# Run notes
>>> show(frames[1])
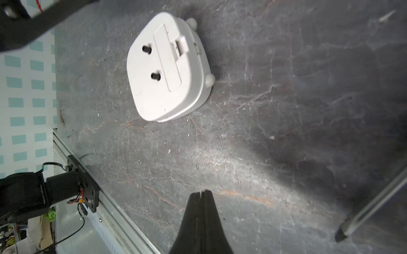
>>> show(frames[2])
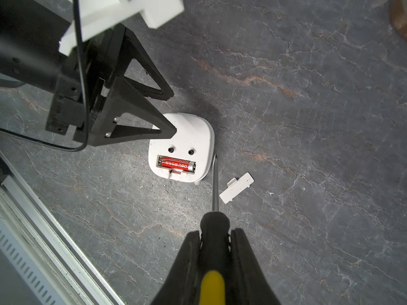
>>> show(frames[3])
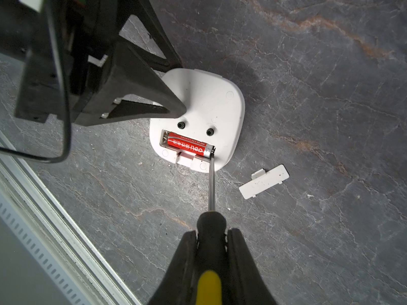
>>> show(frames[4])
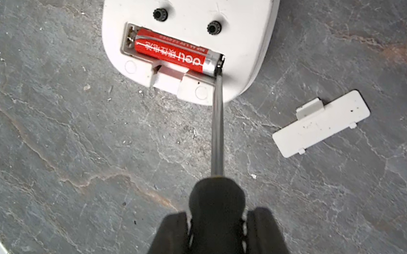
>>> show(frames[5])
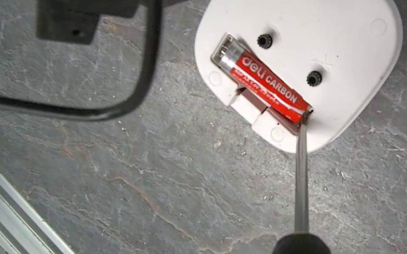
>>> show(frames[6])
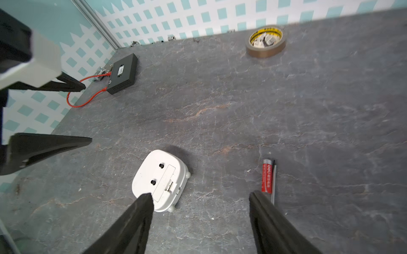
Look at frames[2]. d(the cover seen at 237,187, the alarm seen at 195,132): 105 millimetres
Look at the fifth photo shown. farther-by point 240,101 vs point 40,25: 79 millimetres
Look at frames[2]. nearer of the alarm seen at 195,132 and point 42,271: the alarm seen at 195,132
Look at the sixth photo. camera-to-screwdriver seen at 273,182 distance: 228 millimetres
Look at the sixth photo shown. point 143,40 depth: 693 millimetres
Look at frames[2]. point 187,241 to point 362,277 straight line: 316 millimetres
